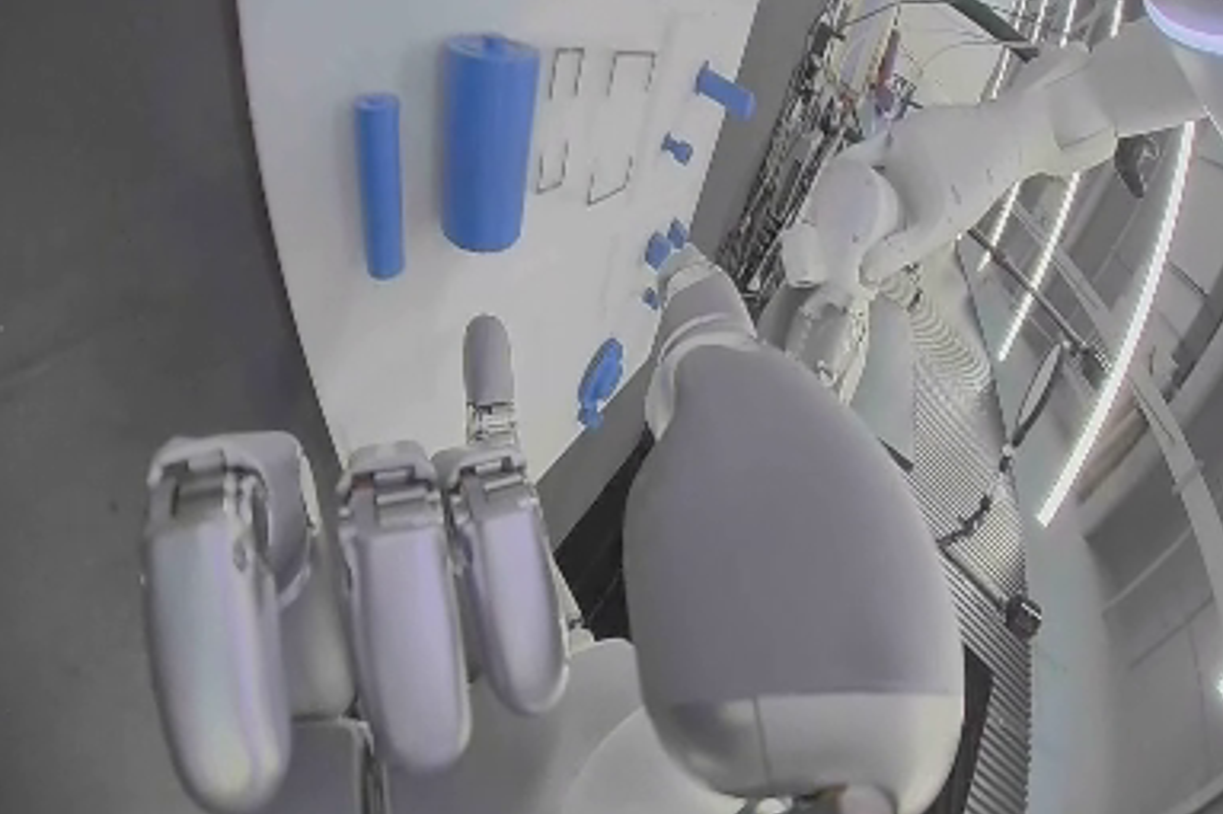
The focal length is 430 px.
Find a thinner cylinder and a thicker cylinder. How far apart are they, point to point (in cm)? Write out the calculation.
Thinner cylinder: at (378, 183), depth ≈ 11.6 cm
Thicker cylinder: at (486, 145), depth ≈ 13.0 cm
Gap across the image ≈ 3.4 cm
Depth gap = 13.0 − 11.6 = 1.4 cm
Straight-line distance = √(gap across the image² + depth gap²) = √(3.4² + 1.4²) = 3.7 cm
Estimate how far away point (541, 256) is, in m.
0.247
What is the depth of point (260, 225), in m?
0.104
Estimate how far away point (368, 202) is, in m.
0.119
